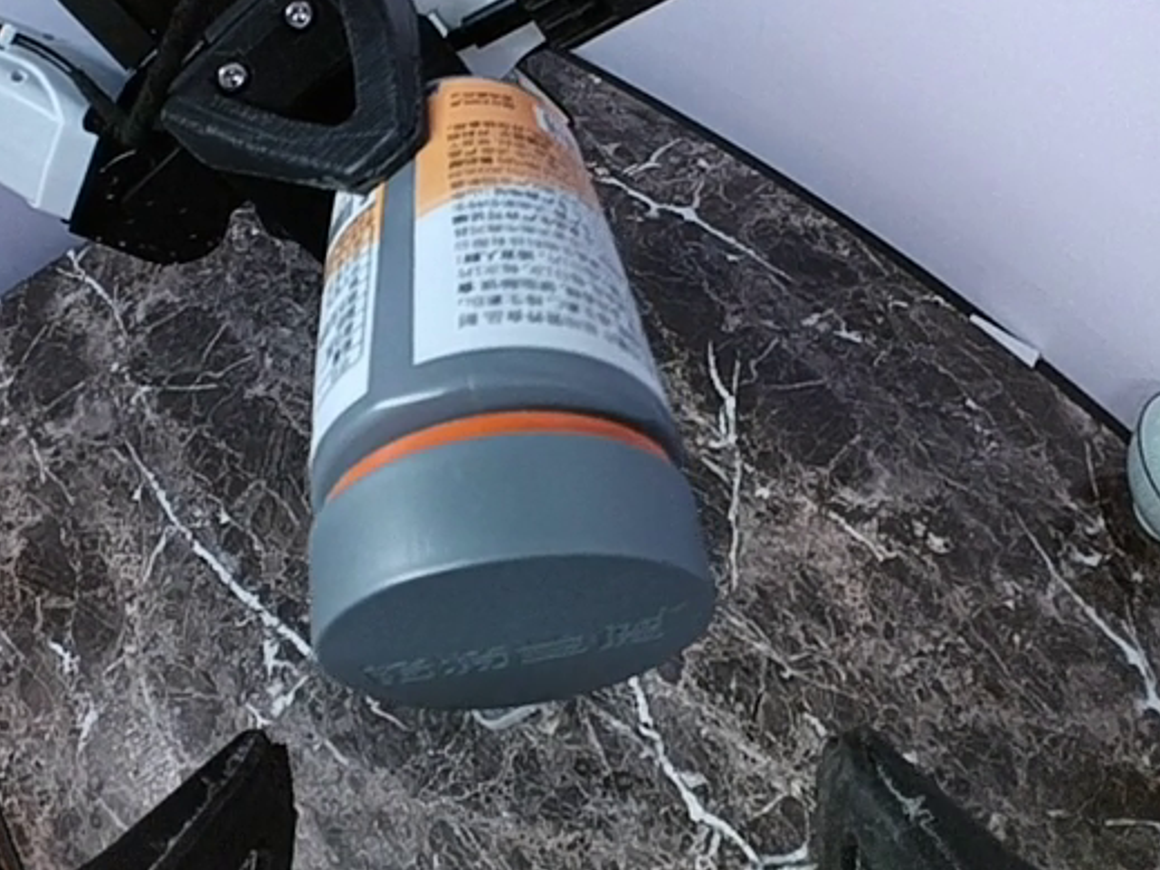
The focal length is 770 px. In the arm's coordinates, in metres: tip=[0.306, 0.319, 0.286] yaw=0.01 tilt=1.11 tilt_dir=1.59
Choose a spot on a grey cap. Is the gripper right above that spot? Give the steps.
Grey cap: at (510, 566)
Spot straight below the gripper: (574, 867)
Error right in the picture ≈ -0.004 m
Error up in the picture ≈ 0.017 m
Picture right, in the arm's axes = (cos(yaw), sin(yaw)) = (cos(0.01), sin(0.01)) = (1.000, 0.010)
Picture up, in the arm's axes = (-sin(yaw), cos(yaw)) = (-0.010, 1.000)
Move = error right × picture right + error up × picture up = -0.004 × (1.000, 0.010) + 0.017 × (-0.010, 1.000) = (-0.004, 0.017) m
New position = tip + move = (0.306, 0.319) + (-0.004, 0.017) = (0.302, 0.336) m
Distance to move = √((-0.004)² + 0.017²) = 0.017 m
Lined up (within 0.02 m)? 0.017 < 0.02, so yes
